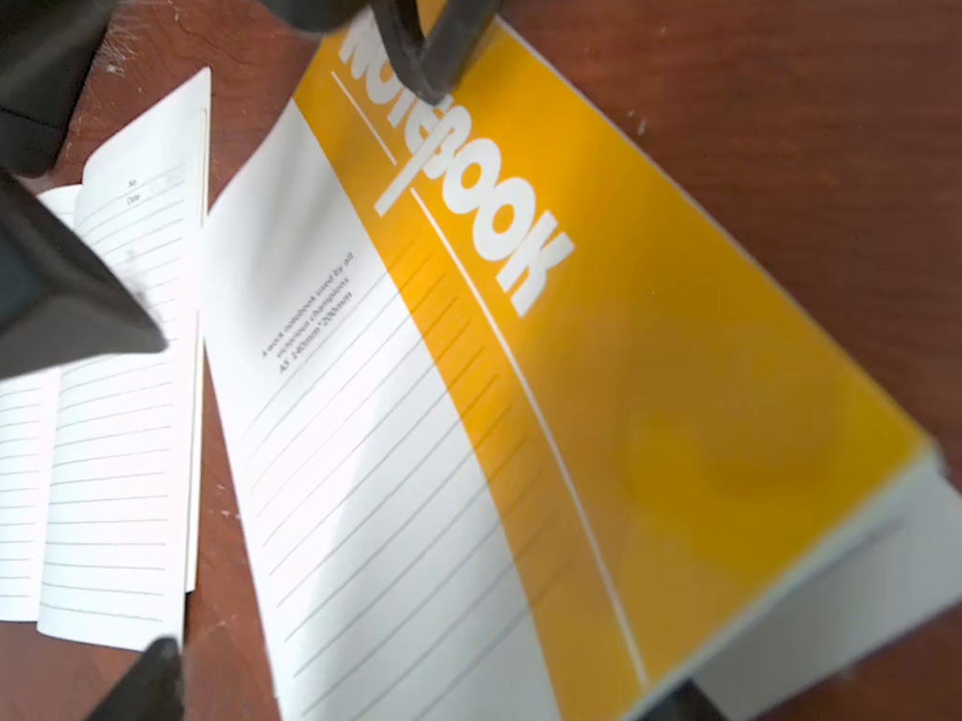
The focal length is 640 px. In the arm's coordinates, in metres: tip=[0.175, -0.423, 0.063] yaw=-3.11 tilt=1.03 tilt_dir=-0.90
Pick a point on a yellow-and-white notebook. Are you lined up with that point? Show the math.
Yellow-and-white notebook: at (586, 485)
Where the gripper would land if it went straight down: (566, 617)
Error right in the picture ≈ 0.007 m
Error up in the picture ≈ 0.024 m
Picture right, in the arm's axes = (cos(yaw), sin(yaw)) = (cos(-3.11), sin(-3.11)) = (-1.000, -0.032)
Picture up, in the arm's axes = (-sin(yaw), cos(yaw)) = (0.032, -1.000)
Move = error right * picture right + error up * picture up = 0.007 * (-1.000, -0.032) + 0.024 * (0.032, -1.000) = (-0.006, -0.024) m
Goal = tip + move = (0.175, -0.423) + (-0.006, -0.024) = (0.169, -0.447) m
Distance to move = sqrt((-0.006)^2 + (-0.024)^2) = 0.025 m
Lined up (within 0.02 m)? 0.025 >= 0.02, so no
